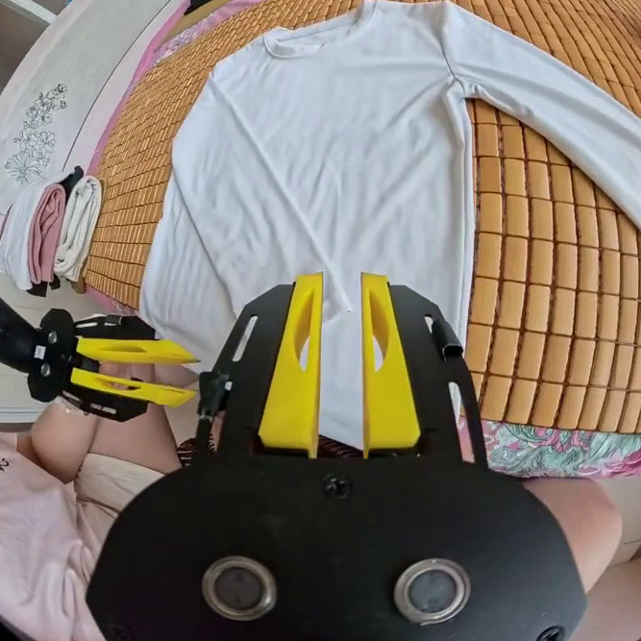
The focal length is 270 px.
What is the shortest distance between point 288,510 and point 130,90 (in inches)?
55.20

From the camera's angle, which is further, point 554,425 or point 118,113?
point 118,113

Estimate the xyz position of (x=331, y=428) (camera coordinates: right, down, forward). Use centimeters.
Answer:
(1.0, 11.3, 27.5)

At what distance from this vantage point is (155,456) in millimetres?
358

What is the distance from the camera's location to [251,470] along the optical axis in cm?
5.3

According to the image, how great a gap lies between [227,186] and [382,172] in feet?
0.73

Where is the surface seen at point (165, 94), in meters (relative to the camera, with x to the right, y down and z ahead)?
(-0.448, -0.592, 0.502)

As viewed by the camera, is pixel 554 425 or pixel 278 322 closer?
pixel 278 322

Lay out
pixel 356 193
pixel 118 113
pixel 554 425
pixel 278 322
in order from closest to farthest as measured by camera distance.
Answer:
pixel 278 322, pixel 554 425, pixel 356 193, pixel 118 113

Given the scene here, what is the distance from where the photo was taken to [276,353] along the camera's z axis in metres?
0.08

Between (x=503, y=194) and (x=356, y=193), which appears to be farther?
(x=356, y=193)

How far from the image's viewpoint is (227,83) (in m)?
0.38

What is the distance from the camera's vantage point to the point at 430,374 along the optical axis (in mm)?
74

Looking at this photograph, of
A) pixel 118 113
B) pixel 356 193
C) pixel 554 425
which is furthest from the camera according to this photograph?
pixel 118 113

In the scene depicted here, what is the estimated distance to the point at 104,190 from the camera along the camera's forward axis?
0.59 meters

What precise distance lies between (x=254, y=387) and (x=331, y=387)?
0.20m

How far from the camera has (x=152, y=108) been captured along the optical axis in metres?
0.53

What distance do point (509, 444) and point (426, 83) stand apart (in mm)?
402

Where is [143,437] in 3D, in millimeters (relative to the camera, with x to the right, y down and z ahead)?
(-281, 195, 365)

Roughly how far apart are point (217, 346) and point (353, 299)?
19.3 centimetres

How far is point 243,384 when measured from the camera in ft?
0.25

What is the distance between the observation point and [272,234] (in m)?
0.30

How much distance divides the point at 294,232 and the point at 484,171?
8.30 inches
